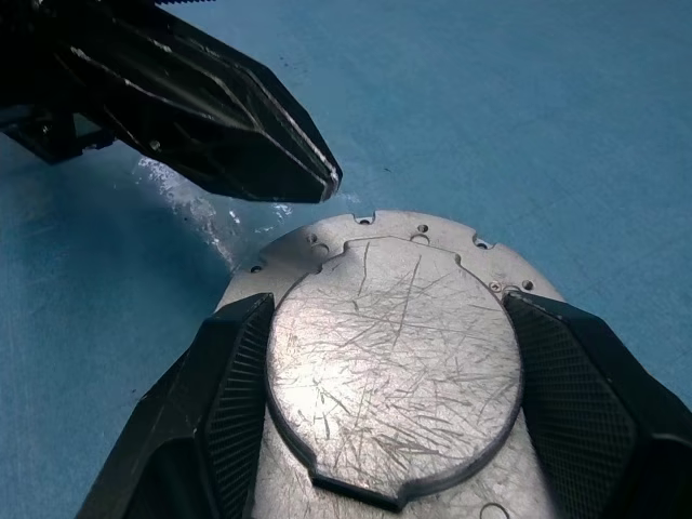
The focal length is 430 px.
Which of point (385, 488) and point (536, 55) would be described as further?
point (536, 55)

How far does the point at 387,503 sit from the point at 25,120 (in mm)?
125

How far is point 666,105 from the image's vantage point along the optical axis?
23.4 cm

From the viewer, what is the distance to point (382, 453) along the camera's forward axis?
3.01 inches

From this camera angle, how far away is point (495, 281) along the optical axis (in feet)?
0.35

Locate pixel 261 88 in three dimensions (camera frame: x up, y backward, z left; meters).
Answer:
(0.037, -0.092, 0.017)

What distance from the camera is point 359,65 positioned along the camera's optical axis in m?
0.25

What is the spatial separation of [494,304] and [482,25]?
0.841 feet

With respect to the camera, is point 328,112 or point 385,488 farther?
point 328,112

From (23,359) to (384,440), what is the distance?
132 mm

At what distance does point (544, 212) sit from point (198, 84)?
154 mm

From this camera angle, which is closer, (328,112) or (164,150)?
(164,150)

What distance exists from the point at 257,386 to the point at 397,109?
183 mm

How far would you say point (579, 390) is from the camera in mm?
71

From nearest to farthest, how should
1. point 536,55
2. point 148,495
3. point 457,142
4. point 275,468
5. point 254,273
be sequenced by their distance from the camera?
point 148,495
point 275,468
point 254,273
point 457,142
point 536,55

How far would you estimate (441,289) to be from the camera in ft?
0.33

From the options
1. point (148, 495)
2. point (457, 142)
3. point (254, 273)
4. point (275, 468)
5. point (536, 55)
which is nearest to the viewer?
point (148, 495)

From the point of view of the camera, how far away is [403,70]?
24.8 centimetres

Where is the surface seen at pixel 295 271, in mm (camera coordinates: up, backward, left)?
(-3, -107, 11)

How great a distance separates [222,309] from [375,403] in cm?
3.7

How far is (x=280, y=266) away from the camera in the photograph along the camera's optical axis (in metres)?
0.11

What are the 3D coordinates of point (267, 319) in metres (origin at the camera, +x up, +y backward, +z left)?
(-0.013, -0.095, 0.016)

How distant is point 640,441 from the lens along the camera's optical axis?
2.28 inches
